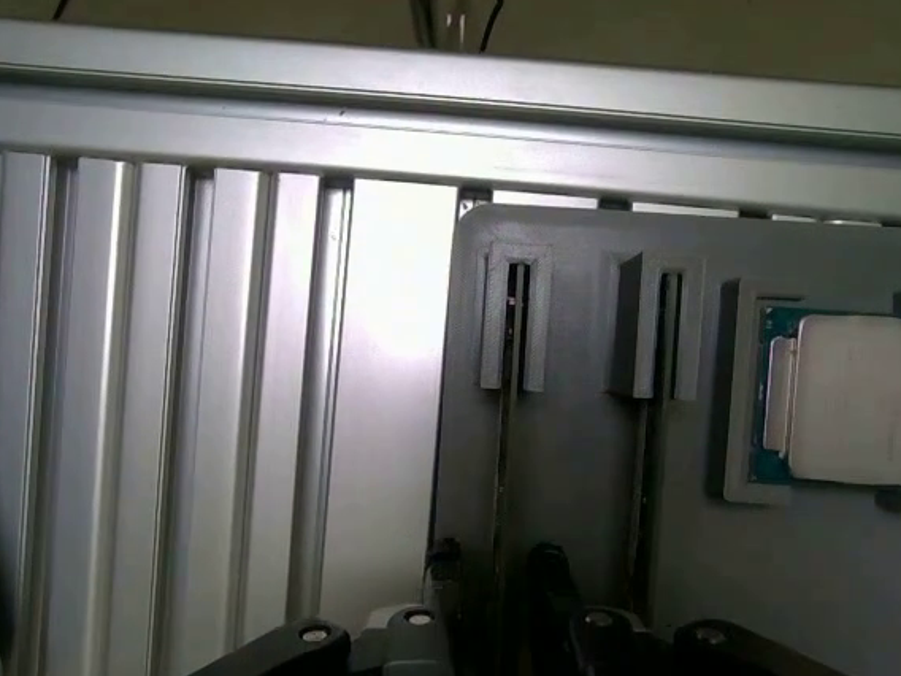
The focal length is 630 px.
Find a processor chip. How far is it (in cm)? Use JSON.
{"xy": [863, 397], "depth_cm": 15.6}
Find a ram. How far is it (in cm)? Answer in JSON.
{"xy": [502, 453], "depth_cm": 16.8}
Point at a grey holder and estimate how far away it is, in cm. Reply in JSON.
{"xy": [570, 470], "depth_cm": 17.2}
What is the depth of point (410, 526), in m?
0.181
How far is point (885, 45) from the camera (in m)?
0.973
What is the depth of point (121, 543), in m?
0.184
